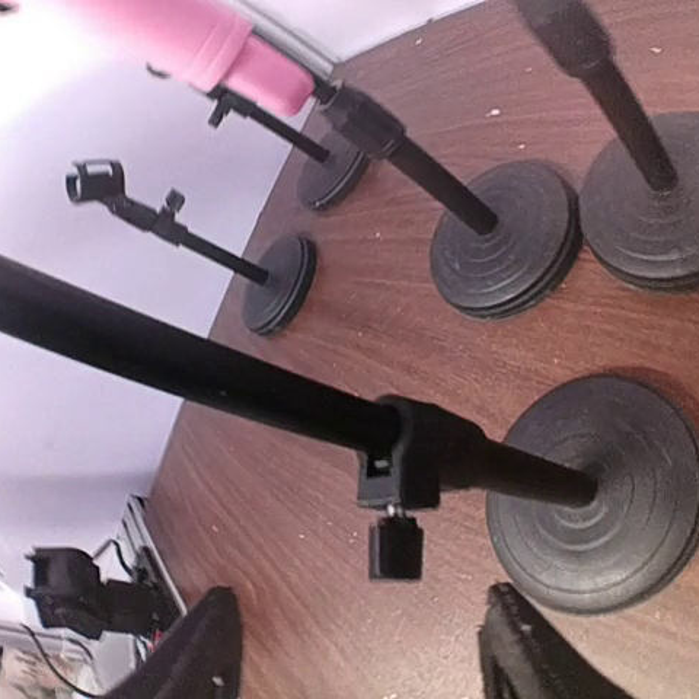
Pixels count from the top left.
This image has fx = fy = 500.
<question>Which side should I shove the close stand located at (508, 236) from, right or left, so it slides out of the frame across the more distant side edge?</question>
<answer>Right.</answer>
<question>Would swinging the camera right bring the pink microphone located at (194, 40) closer to the middle of the image?</question>
<answer>No.</answer>
